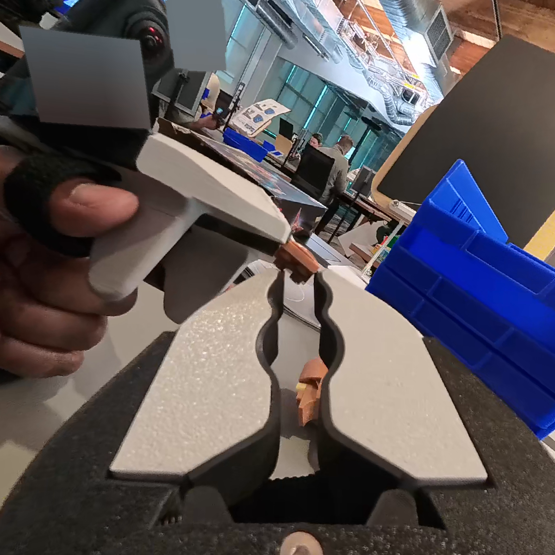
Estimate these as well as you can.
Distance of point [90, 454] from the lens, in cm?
6.6 cm

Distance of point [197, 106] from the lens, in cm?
214.9 cm

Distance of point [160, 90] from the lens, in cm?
207.7 cm

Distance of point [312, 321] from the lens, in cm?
42.2 cm

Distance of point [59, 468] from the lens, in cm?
6.4 cm

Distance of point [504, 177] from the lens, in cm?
65.7 cm

